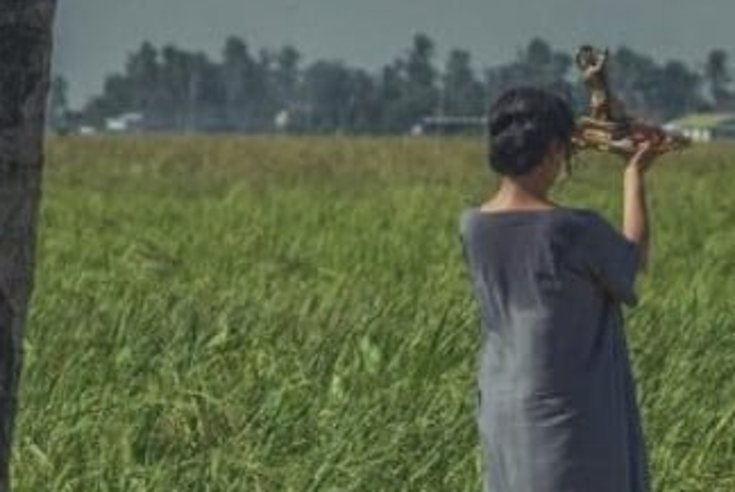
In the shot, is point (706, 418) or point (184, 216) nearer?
point (706, 418)

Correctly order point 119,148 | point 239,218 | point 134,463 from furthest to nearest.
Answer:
point 119,148, point 239,218, point 134,463

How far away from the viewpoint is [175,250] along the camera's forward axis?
2568 centimetres

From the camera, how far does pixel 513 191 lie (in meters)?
7.35

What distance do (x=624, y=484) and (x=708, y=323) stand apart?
774cm

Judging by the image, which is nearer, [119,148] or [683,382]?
[683,382]

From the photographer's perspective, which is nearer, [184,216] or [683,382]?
[683,382]

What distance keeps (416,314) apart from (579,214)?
7785 millimetres

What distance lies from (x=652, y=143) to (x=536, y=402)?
26.7 inches

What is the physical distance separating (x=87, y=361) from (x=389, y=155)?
167ft

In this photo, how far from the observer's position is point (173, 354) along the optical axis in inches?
537

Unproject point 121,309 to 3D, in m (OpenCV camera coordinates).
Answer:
(-1.21, 0.31, 15.86)

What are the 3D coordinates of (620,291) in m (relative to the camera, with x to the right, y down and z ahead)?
(0.59, 0.11, 7.40)

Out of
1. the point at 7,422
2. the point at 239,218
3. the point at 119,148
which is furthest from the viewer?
the point at 119,148

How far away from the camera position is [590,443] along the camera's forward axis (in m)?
7.50

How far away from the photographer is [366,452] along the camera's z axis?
9.61 m

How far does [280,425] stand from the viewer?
408 inches

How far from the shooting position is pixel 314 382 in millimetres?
11800

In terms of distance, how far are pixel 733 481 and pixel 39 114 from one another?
3459mm

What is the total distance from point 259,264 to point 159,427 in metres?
12.7

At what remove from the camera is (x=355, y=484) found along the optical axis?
9.22 m

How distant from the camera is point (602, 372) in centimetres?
750

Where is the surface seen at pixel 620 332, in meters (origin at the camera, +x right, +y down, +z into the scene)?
(0.60, 0.20, 7.55)
